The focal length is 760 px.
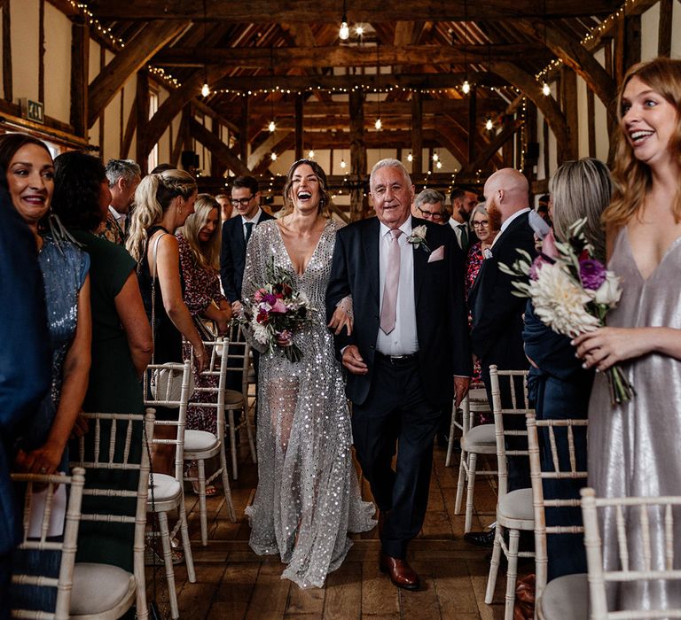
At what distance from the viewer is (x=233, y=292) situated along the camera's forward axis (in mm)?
6250

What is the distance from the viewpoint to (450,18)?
10.5 metres

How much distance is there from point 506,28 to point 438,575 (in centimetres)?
1200

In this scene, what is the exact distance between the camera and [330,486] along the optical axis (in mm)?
3797

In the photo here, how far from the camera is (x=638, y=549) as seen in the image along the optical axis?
187 cm

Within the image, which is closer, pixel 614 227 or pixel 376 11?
pixel 614 227

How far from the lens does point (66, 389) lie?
7.65 ft

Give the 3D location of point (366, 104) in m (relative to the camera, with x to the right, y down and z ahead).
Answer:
(0.64, -5.06, 18.56)

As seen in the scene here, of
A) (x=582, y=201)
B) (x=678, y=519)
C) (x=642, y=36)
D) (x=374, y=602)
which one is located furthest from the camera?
(x=642, y=36)

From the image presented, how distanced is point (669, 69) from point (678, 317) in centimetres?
65

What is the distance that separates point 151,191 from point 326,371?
136 cm

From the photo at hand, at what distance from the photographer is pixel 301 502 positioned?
151 inches

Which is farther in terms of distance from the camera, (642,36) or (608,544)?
(642,36)

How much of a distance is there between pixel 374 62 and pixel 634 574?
502 inches

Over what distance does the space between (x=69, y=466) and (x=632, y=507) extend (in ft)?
5.50

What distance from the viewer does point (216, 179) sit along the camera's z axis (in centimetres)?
1532

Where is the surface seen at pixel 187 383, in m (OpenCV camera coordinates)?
(-0.69, 0.33, 3.40)

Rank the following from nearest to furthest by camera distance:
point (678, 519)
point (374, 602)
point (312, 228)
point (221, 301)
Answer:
point (678, 519)
point (374, 602)
point (312, 228)
point (221, 301)

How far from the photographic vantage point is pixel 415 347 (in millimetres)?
3480

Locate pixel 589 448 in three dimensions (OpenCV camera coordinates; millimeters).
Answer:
(680, 379, 2066)

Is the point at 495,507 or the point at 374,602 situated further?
the point at 495,507

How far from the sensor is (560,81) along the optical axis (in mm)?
13398

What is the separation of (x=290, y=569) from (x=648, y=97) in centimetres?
263
